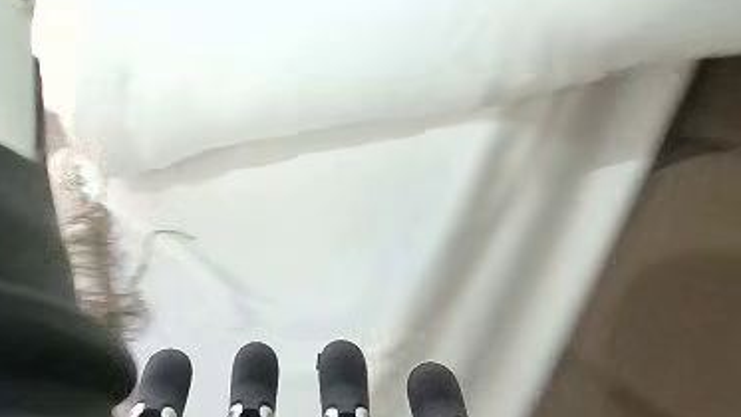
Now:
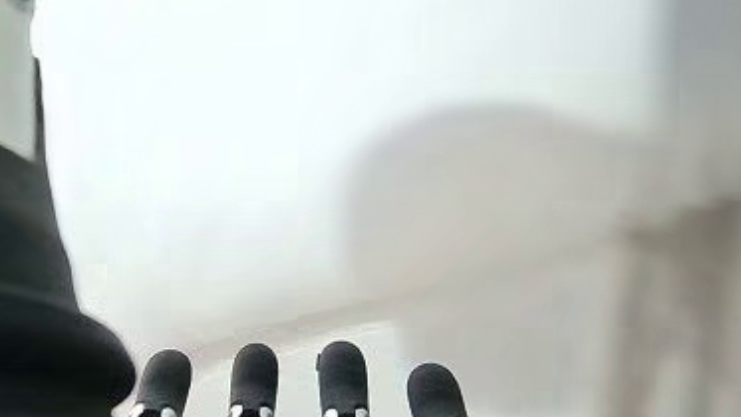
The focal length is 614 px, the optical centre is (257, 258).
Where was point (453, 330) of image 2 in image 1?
[391, 170]
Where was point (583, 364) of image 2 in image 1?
[456, 200]
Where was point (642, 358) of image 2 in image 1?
[502, 207]
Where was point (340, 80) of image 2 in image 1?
out of view
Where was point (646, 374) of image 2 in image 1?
[501, 219]
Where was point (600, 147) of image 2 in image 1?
[504, 45]
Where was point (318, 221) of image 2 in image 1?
[317, 67]
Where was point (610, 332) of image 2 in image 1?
[482, 183]
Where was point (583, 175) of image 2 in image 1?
[491, 65]
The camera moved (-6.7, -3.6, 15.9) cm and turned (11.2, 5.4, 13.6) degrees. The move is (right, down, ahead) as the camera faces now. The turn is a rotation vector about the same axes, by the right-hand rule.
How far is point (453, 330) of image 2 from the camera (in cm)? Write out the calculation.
Match in image 1: (391, 170)
Lens distortion: small
Corrected for the turn = (391, 170) rotated by (-11.2, -5.4, -13.6) degrees = (321, 269)
Parallax in x = 321 - 453 = -132 px
Pixels from centre = 321 - 257 = 64 px
Depth = (focal length * move right - pixels from centre * move ahead) / parallax = (614 * (-6.7) - 64 * 15.9) / (-132) = (-4113.8 - 1017.6) / (-132) = -5131.4 / (-132) = 38.9 cm
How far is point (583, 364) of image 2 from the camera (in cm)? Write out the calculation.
Match in image 1: (456, 200)
Lens distortion: too large to triangulate
Depth: about 32.9 cm
